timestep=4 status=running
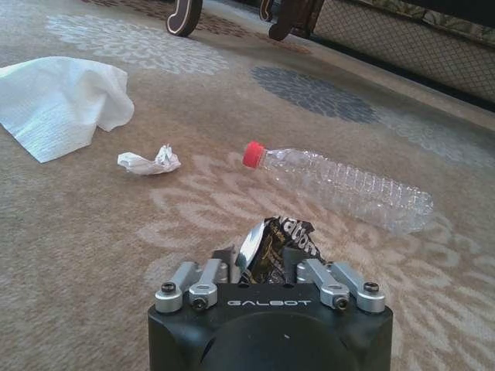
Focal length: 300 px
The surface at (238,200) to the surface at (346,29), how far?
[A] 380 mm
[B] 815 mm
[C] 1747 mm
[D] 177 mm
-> [C]
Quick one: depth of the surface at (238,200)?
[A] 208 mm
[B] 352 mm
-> [B]
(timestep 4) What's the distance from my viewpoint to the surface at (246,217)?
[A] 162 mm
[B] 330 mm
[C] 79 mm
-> [B]
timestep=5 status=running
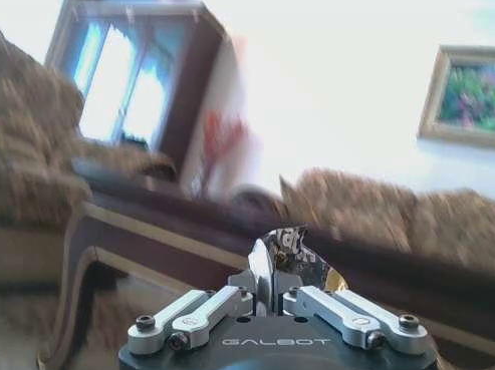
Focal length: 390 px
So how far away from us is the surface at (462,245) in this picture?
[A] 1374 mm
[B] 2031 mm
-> [B]
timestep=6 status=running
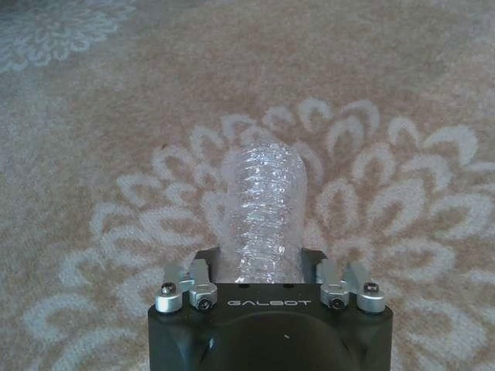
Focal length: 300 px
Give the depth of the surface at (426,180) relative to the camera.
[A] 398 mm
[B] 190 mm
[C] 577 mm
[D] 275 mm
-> [D]
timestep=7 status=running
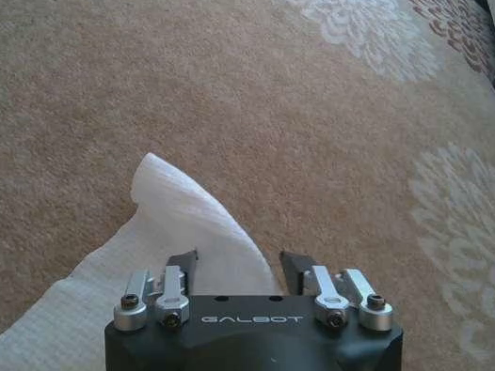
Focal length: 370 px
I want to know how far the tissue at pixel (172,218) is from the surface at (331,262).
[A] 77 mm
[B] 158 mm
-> [B]
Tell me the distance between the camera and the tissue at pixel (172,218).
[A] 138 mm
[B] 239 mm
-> [B]
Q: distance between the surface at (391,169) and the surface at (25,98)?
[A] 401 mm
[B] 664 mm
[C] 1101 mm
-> [A]
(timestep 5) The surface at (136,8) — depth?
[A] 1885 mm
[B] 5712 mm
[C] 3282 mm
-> [C]
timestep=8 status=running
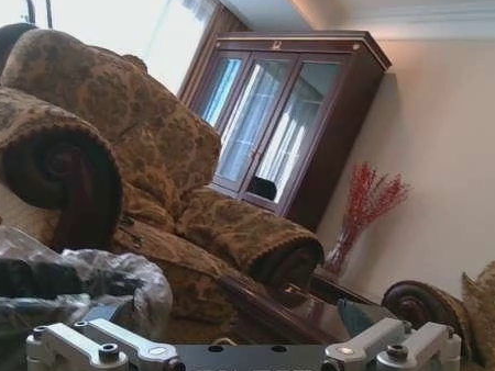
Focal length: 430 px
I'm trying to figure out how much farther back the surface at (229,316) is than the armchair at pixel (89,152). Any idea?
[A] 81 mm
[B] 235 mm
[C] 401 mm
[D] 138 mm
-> [C]
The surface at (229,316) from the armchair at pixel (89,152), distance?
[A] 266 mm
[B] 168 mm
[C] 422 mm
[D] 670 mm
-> [D]
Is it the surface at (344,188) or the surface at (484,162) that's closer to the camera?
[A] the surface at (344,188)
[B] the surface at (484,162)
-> [B]
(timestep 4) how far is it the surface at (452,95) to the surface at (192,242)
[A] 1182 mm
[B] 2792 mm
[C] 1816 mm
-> [C]
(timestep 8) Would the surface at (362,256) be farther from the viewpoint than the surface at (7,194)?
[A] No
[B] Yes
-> [B]
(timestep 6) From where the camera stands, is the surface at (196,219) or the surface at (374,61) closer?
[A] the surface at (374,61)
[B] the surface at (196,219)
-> [B]
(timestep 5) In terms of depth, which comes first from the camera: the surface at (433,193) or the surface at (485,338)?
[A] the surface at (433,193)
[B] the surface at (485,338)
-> [B]
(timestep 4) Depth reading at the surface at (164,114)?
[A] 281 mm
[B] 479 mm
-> [B]
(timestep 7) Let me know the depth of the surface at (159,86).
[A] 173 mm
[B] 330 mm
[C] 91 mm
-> [B]
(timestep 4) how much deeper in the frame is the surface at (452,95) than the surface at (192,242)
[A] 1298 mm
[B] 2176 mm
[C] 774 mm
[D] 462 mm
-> [A]
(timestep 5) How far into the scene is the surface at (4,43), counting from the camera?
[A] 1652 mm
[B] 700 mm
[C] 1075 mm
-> [A]
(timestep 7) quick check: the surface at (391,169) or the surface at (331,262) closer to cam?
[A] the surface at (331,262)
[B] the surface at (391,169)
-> [A]
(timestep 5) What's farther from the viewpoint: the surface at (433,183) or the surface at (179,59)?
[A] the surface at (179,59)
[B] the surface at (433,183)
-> [A]
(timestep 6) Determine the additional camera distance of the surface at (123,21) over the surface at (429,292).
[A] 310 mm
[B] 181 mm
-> [A]
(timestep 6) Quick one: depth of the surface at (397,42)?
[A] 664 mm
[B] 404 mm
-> [B]
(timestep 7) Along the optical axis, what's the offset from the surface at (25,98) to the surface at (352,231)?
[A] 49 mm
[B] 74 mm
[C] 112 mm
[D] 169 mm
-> [C]
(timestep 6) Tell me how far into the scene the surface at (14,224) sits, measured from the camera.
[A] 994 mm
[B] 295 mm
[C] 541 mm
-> [B]
